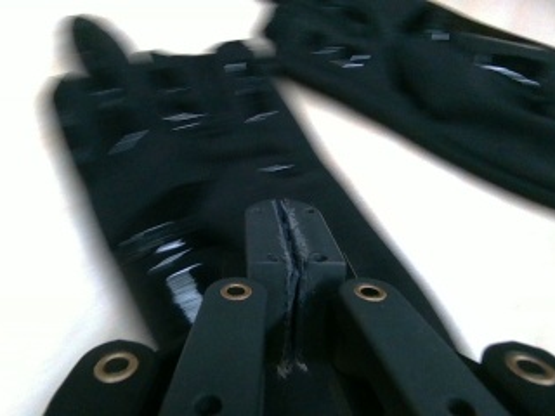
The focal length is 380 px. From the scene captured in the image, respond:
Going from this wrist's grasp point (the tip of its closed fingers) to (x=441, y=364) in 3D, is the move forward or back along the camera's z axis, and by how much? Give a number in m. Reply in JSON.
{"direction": "back", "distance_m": 0.059}

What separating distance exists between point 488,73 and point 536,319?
0.137 metres

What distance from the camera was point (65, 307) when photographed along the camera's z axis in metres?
0.121

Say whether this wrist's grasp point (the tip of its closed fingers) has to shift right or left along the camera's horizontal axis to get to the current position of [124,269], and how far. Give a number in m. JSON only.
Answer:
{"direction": "left", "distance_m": 0.048}

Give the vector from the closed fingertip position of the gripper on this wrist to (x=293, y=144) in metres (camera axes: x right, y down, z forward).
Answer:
(0.007, -0.036, 0.057)

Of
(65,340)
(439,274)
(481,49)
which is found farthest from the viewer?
(481,49)

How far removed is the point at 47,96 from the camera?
152mm

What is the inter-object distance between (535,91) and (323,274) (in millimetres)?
214

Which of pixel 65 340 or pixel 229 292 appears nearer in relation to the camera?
pixel 229 292

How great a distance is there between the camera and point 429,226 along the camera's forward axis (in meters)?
0.169

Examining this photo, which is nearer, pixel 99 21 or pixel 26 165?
pixel 26 165

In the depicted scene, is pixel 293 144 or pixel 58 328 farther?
pixel 293 144

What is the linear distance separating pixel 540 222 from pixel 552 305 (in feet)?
0.128

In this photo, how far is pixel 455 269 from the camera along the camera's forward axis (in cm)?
16.2

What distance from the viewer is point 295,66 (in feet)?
0.646

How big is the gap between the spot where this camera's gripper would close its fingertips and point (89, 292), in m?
0.069

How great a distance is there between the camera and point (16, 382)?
109 millimetres

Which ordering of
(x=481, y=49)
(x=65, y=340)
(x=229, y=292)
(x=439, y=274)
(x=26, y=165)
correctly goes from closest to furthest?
(x=229, y=292), (x=65, y=340), (x=26, y=165), (x=439, y=274), (x=481, y=49)

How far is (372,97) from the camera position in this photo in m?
0.197

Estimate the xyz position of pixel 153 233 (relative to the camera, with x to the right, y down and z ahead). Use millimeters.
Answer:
(-40, 8, 118)

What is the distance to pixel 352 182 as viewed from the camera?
172 mm

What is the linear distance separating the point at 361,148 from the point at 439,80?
0.066m

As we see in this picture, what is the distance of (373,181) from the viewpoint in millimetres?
174

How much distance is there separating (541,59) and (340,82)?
128 millimetres

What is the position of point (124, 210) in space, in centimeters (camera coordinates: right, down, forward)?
(-5.1, 0.1, 12.2)

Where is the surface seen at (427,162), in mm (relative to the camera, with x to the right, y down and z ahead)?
(71, -22, 187)

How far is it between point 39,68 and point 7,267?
91mm
